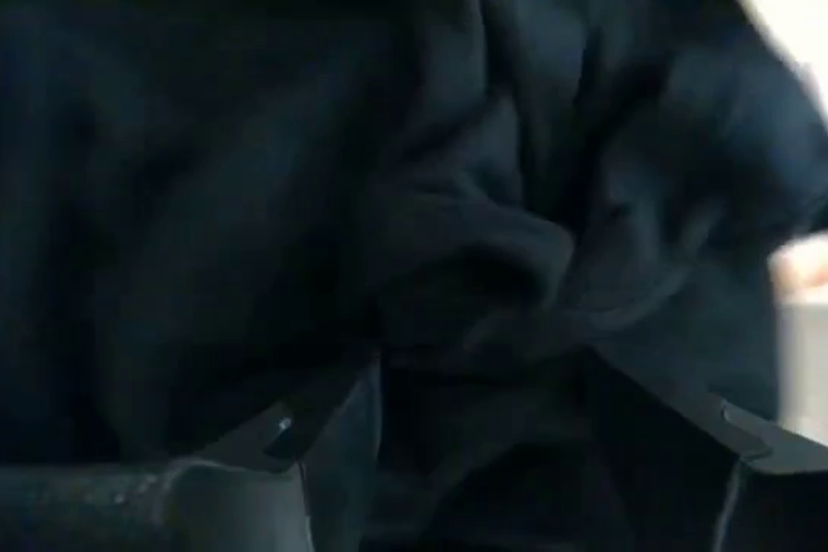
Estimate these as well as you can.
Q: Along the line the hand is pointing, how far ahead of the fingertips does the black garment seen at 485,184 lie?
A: 0.6 in
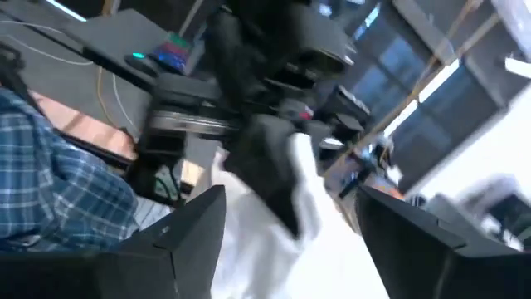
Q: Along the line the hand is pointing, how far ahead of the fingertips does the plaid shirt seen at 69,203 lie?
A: 8.7 in
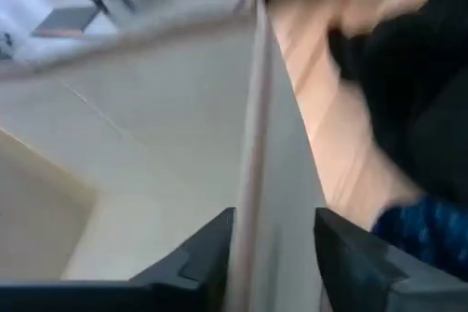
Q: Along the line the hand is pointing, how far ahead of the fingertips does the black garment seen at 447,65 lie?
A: 7.3 in
